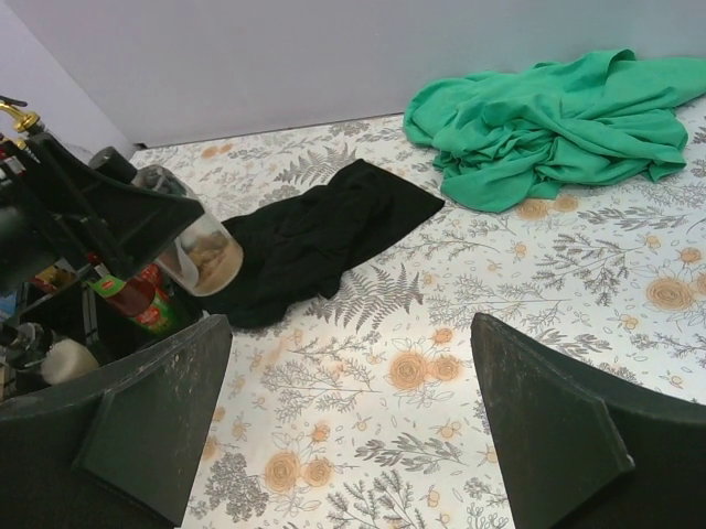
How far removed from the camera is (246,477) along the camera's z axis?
465mm

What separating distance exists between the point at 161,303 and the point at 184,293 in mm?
37

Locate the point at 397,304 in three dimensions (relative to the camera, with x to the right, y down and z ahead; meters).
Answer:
(0.054, 0.043, 0.533)

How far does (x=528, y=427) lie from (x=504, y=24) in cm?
69.7

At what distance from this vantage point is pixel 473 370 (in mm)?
456

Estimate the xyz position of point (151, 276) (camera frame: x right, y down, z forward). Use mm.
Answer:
(-282, 9, 602)

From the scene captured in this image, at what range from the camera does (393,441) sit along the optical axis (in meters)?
0.44

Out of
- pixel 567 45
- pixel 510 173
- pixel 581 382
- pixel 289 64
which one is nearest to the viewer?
pixel 581 382

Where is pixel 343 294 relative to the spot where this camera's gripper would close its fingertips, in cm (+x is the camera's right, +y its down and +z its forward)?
(-1.1, 1.4, 41.9)

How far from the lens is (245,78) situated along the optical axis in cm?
81.4

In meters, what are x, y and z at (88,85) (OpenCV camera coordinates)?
(-0.563, -0.392, 0.911)

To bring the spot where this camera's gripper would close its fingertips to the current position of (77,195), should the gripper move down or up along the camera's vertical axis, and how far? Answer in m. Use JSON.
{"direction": "up", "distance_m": 0.064}

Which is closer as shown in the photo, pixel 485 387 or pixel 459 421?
pixel 485 387

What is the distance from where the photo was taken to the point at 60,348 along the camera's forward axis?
0.56 metres

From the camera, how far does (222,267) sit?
39.0 cm

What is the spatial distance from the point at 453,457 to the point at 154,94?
2.913 ft

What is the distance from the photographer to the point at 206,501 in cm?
46.3

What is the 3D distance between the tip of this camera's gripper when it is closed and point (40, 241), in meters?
0.24

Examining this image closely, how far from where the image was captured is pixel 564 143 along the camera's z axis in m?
0.53

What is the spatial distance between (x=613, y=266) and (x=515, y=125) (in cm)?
22.2

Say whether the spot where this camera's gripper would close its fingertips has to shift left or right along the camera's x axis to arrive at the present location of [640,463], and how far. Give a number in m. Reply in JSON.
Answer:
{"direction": "right", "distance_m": 0.042}

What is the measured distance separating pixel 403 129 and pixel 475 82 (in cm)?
13.4

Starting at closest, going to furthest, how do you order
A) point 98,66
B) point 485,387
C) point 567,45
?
1. point 485,387
2. point 567,45
3. point 98,66

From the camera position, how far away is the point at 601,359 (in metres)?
0.42

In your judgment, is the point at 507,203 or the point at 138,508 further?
the point at 507,203

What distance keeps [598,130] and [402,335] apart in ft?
1.14

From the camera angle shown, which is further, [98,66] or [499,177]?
[98,66]
